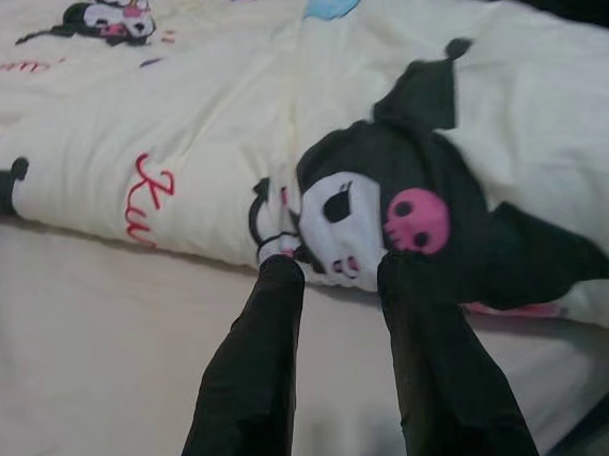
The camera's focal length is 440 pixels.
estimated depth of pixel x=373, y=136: 10.9 inches
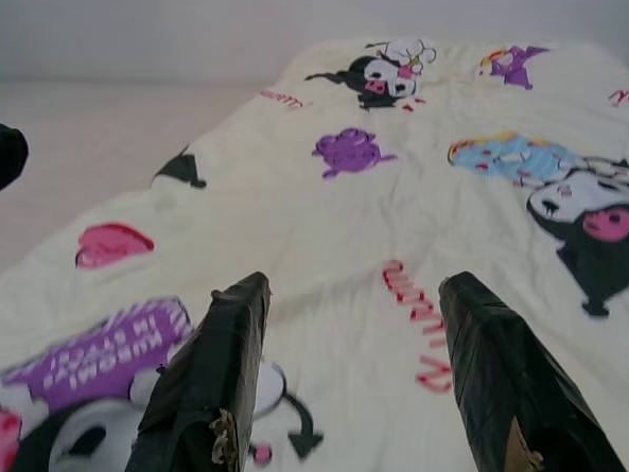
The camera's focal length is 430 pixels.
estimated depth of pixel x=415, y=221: 17.1 inches
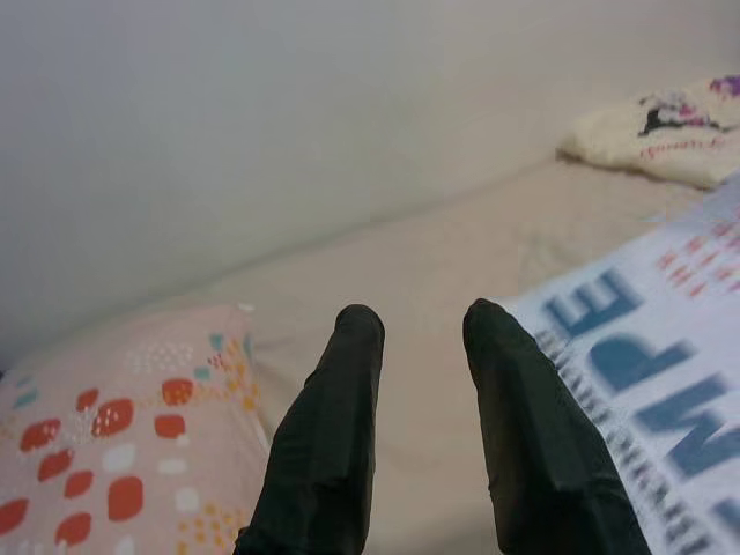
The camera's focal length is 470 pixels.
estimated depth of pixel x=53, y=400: 17.0 inches
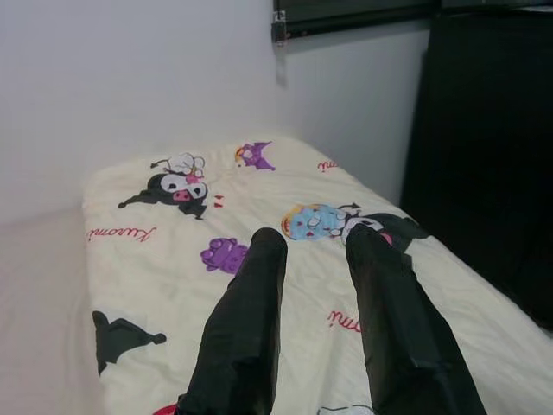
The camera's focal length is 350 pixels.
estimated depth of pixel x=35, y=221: 34.4 inches
